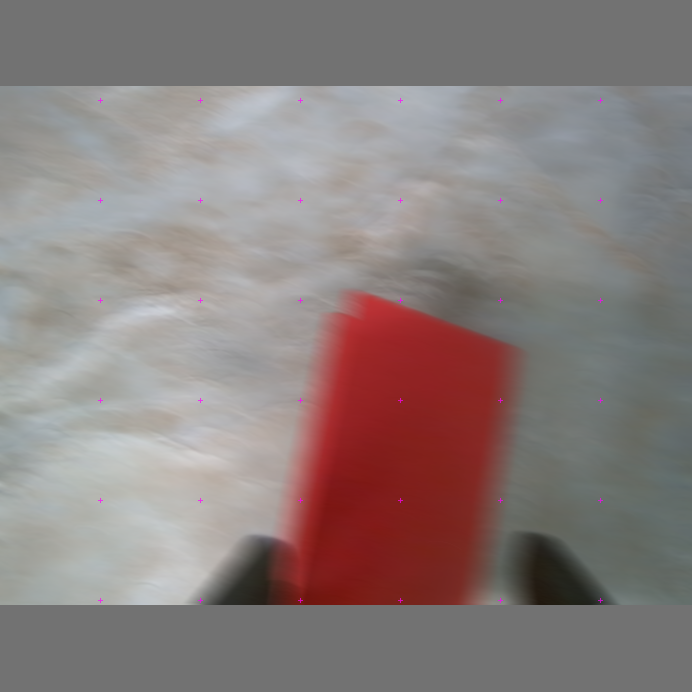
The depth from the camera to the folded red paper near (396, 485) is four inches.
